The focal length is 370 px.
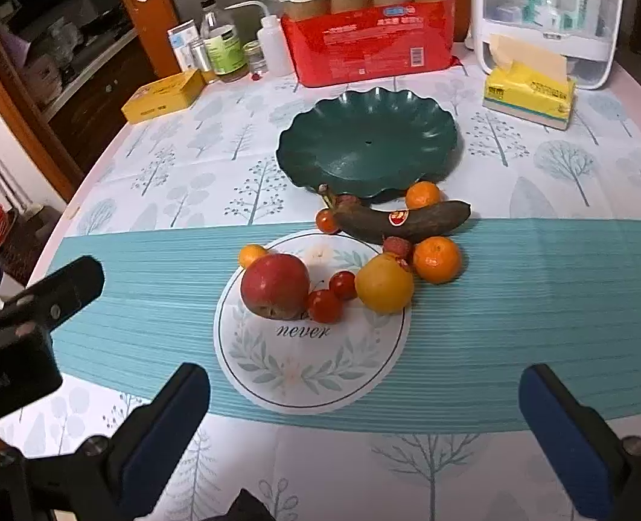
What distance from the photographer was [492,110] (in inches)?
19.00

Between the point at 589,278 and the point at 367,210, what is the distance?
246 mm

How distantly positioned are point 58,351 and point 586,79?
94.7 cm

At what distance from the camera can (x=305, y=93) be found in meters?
0.615

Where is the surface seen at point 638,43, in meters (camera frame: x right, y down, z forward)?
(2.307, -1.661, 1.603)

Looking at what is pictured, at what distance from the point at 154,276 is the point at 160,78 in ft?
2.253

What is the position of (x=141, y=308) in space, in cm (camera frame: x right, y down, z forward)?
(-22.3, 5.9, 41.8)

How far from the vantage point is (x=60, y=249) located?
54.3 centimetres

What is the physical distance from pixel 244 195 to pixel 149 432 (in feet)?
1.408

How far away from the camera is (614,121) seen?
419mm

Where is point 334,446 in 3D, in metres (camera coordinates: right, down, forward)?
(0.008, 0.156, 0.283)

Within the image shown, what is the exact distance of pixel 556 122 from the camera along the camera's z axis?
0.425 meters

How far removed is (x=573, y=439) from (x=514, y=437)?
0.742ft

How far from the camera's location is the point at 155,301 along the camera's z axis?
1.372 ft

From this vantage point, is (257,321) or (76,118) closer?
(257,321)

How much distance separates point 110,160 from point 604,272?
0.853 meters

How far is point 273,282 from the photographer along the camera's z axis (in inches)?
12.69

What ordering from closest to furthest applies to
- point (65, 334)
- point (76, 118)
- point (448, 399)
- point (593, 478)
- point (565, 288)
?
point (593, 478) → point (448, 399) → point (565, 288) → point (65, 334) → point (76, 118)

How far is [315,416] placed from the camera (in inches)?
11.86

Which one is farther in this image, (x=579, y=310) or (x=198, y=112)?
(x=198, y=112)

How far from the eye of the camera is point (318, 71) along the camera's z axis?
0.582 metres

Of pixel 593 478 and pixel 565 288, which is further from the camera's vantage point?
pixel 565 288

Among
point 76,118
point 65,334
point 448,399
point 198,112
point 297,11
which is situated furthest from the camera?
point 76,118
